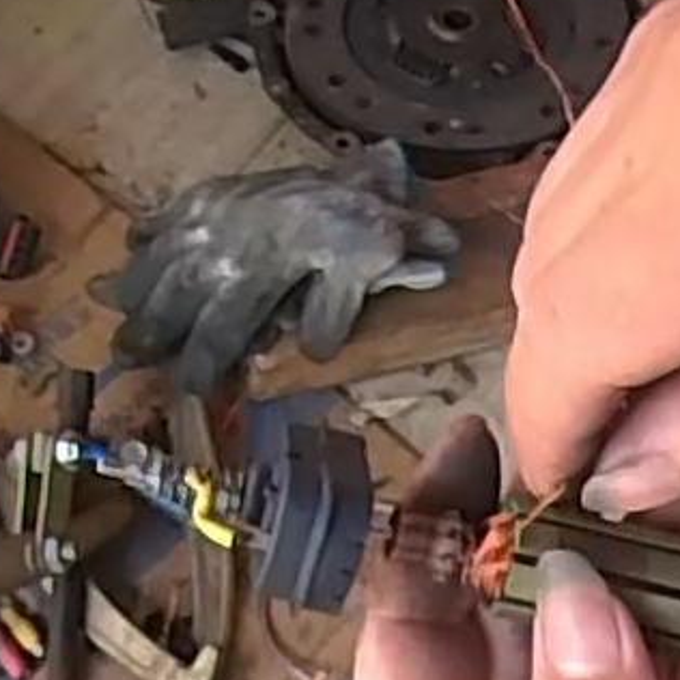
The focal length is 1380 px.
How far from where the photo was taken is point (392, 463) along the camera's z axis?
2.473ft

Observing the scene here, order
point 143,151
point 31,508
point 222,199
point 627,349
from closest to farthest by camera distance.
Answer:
point 627,349 < point 31,508 < point 222,199 < point 143,151

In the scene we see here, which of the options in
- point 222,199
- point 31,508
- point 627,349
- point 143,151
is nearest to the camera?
point 627,349

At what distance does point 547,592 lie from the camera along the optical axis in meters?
0.249

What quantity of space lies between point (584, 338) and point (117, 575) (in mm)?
541

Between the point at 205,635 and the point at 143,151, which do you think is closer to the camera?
the point at 205,635

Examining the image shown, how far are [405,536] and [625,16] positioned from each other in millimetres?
707

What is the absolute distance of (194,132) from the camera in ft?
2.937

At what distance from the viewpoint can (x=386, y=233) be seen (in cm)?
71.0

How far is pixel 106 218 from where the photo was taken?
0.851 meters

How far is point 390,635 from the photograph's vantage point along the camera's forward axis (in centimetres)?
26.4

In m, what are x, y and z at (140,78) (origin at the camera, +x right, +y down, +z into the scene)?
(-0.136, -0.178, 0.928)

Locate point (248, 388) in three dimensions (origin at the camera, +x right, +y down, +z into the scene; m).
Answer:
(-0.050, 0.026, 0.752)

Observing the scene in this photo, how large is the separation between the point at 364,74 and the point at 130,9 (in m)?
0.199

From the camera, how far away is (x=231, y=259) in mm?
714

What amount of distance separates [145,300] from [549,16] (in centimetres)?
33.5

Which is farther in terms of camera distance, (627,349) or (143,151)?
(143,151)

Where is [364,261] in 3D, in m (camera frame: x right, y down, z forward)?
(0.012, -0.040, 0.702)

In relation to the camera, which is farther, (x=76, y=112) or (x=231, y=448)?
(x=76, y=112)

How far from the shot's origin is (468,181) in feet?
2.624

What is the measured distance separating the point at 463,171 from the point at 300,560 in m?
0.587

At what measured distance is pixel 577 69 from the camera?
880 mm

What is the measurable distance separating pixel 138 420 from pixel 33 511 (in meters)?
0.117
